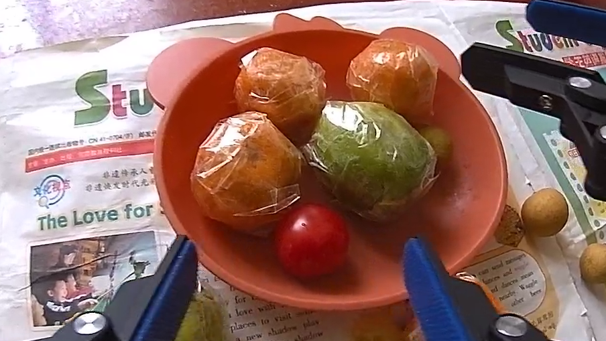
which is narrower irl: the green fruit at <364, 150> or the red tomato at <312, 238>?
the red tomato
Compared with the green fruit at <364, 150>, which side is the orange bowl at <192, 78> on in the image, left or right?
left
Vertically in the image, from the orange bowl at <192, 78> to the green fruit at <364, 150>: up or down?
down
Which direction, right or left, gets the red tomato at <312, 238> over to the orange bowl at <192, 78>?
left
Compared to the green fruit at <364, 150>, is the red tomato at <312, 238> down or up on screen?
down
